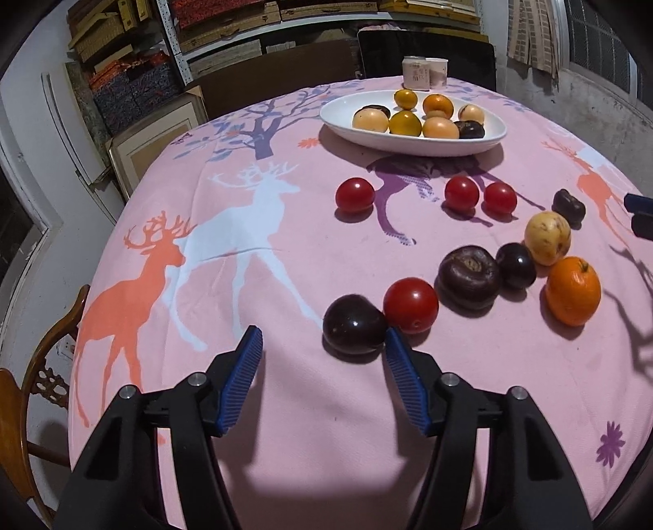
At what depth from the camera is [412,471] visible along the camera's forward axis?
0.080m

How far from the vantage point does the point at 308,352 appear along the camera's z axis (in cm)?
12.9

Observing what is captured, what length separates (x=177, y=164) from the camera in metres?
0.356

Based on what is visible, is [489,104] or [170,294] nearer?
[170,294]

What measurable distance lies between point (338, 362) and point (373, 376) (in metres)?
0.020

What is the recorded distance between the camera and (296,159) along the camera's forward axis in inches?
10.99

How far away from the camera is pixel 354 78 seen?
1.094m

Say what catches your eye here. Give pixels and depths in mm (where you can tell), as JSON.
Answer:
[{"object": "wooden chair", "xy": [37, 367]}, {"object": "pink deer tablecloth", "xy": [245, 285], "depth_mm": 166}, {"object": "dark plum", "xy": [354, 329], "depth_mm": 113}, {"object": "white oval plate", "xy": [335, 118]}, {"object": "orange", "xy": [574, 290]}, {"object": "yellow fruit", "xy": [547, 237]}]

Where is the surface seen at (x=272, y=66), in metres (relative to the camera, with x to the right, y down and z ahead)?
(-0.262, -1.049, 0.971)

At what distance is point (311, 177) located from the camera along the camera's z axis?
24.7 cm

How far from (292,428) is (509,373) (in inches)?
4.71

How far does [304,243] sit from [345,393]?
111 millimetres

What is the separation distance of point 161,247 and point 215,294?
10.1 centimetres

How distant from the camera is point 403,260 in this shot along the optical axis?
0.162 meters

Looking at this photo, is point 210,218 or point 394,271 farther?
point 210,218

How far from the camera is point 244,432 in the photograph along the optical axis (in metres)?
0.104

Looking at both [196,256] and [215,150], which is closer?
[196,256]

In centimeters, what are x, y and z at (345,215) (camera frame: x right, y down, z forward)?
(1.9, -4.3, 20.1)
